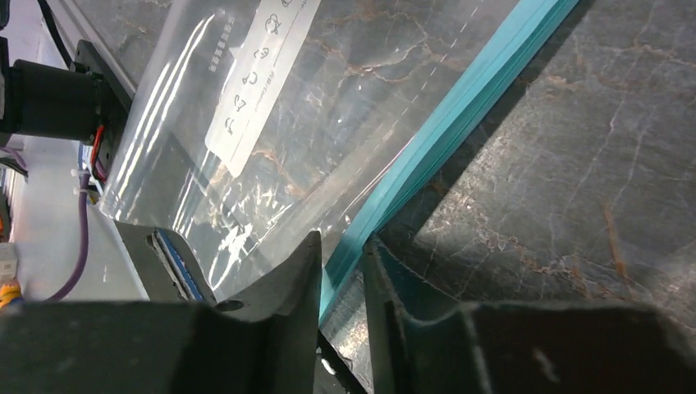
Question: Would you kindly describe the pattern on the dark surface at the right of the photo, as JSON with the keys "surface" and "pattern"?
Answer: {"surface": "dark grey surface", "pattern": "marble-like veins"}

Question: Depth of point column 647, row 71 from the viewer, in inches? No need to be exact.
Answer: 4 in.

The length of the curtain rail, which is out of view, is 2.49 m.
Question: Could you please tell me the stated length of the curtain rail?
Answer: The curtain rail is stated to be 2.49 m long.

Question: Which is the far one, the zip-top bag at column 369, row 99 or point column 390, row 302?
Answer: The zip-top bag at column 369, row 99.

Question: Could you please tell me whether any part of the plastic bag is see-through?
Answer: Yes, much of the bag is see-through.

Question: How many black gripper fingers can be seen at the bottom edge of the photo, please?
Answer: There are two black gripper fingers at the bottom edge.

